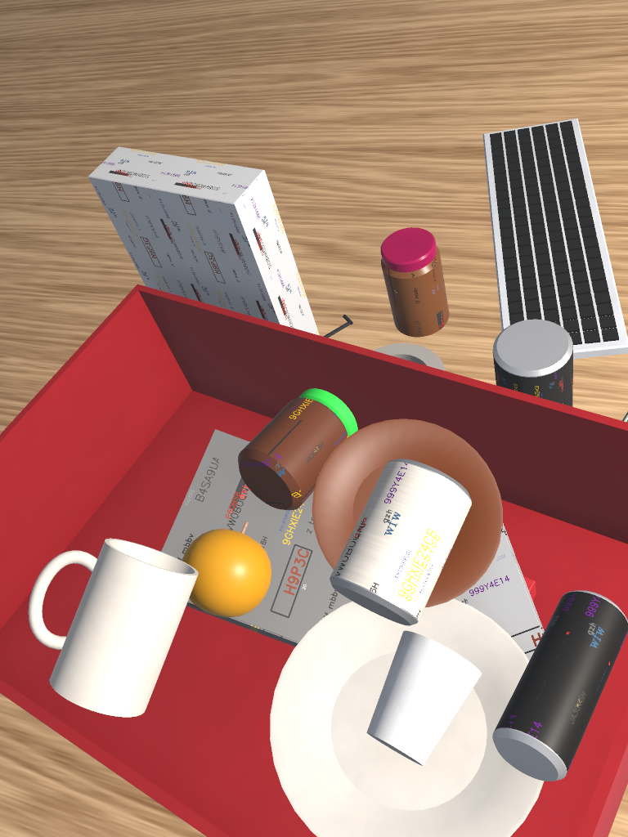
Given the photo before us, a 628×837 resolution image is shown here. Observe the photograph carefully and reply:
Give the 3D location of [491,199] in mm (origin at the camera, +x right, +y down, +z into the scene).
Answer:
(233, -287, 1080)

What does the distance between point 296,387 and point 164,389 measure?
0.188 metres

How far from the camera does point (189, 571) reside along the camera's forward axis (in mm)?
653

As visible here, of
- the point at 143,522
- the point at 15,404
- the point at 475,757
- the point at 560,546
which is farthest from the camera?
the point at 15,404

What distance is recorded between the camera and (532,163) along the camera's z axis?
1.101 meters

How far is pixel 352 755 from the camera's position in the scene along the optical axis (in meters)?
0.627

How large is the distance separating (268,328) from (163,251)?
155 millimetres

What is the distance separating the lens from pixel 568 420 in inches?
25.91

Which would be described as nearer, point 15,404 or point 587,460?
point 587,460

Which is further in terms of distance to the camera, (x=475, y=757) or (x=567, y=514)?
(x=567, y=514)

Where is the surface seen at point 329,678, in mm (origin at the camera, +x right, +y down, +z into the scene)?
(12, 208, 660)

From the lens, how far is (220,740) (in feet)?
2.384

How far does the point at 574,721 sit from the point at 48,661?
1.678 ft

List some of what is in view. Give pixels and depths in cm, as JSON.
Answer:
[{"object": "box", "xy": [204, 233], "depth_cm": 79.5}, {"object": "keyboard", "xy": [551, 237], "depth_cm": 100.4}]

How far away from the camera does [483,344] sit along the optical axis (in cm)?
94.5

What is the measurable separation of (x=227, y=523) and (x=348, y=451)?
13.2cm

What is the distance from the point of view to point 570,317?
91.7 cm

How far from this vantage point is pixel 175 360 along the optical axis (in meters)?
0.965
